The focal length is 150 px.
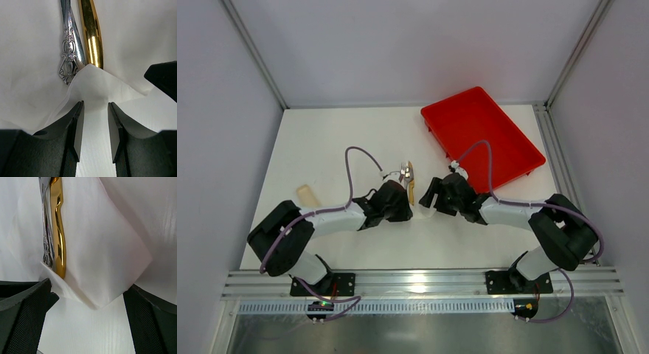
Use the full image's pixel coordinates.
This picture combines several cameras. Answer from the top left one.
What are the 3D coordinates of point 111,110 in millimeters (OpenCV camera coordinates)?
(20, 19, 123)

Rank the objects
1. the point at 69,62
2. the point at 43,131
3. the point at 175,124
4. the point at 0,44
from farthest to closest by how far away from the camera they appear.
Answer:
the point at 175,124, the point at 69,62, the point at 0,44, the point at 43,131

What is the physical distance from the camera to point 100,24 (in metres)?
0.142

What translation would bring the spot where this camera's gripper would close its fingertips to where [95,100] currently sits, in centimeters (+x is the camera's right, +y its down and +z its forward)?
(0.0, -0.6, 1.1)

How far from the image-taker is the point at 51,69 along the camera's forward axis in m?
0.138

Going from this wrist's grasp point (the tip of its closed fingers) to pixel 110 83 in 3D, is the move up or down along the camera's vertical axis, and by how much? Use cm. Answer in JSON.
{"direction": "up", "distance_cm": 2.4}

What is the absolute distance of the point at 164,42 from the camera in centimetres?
17.4

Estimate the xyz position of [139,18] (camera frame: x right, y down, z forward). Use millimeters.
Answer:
(56, -77, 155)

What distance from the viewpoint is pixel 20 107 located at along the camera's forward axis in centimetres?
13.7

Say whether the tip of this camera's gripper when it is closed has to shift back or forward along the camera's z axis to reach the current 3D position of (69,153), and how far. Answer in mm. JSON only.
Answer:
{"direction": "back", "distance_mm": 72}

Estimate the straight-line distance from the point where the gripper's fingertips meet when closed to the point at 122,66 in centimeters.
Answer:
5.6

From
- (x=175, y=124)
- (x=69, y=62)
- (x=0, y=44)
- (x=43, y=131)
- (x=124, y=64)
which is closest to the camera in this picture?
(x=43, y=131)

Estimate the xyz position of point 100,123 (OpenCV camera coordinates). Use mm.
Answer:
(14, 42, 172)

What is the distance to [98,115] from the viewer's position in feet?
0.553

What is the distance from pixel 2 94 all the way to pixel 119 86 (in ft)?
0.374

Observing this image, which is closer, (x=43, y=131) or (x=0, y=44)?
(x=43, y=131)

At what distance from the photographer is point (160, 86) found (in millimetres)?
110

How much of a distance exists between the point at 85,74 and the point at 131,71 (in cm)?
5.9

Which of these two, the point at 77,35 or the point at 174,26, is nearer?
the point at 77,35

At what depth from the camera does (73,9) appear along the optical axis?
13.1 cm

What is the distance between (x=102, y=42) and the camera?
14.7cm

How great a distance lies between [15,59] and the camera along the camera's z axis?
0.414 ft

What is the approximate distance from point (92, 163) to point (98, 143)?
28 millimetres

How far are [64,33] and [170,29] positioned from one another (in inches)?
5.17

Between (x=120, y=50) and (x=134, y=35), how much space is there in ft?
0.075

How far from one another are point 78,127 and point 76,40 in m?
0.080

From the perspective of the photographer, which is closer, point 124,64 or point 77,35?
point 77,35
